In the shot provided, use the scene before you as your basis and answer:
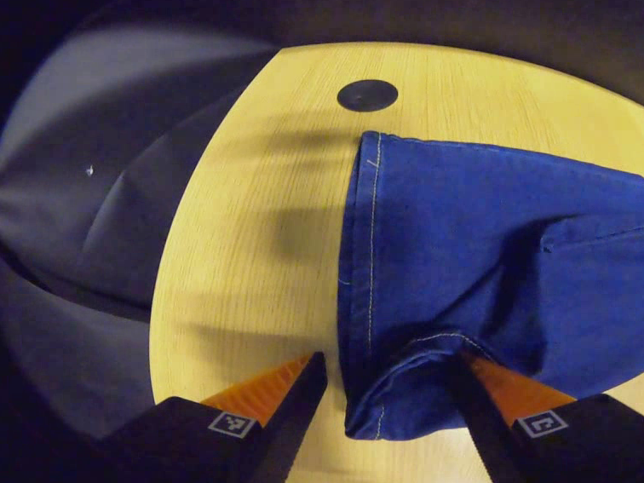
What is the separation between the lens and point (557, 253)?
0.411 ft

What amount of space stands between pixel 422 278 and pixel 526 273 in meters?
0.07

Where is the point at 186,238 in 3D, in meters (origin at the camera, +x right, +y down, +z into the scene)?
(-0.110, -0.002, 0.200)

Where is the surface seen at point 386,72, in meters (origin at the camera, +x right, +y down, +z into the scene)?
(0.051, -0.186, 0.212)

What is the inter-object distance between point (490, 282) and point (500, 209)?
0.187 feet

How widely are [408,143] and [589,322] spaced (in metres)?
0.19

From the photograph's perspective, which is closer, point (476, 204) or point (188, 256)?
point (476, 204)

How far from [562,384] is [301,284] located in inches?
7.20

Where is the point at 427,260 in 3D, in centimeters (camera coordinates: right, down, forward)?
(6.1, 1.3, 15.0)

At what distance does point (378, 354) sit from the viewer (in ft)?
0.45

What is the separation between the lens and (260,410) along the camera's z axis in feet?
0.28

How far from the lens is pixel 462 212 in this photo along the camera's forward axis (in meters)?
0.15

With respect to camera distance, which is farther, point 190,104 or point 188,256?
point 190,104

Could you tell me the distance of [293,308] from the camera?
0.535 feet

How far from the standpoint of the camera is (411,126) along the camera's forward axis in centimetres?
18.7

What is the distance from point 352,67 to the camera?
0.733ft

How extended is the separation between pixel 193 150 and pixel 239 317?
228 millimetres

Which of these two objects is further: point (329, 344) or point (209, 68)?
point (209, 68)

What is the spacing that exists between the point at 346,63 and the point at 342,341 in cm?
28.5

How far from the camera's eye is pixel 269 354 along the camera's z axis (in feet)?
0.52

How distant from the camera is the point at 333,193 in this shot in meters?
0.18
